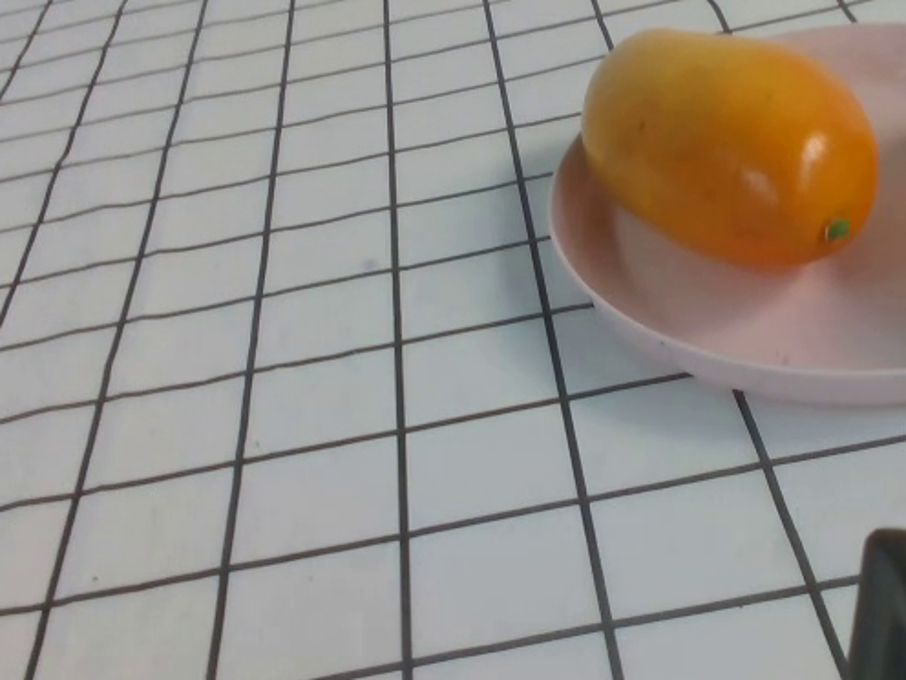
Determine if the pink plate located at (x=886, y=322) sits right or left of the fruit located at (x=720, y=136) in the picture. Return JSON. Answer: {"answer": "right"}
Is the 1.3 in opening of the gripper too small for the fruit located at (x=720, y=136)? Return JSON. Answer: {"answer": true}
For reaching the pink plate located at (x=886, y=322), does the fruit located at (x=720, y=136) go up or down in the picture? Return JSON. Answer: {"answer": "down"}
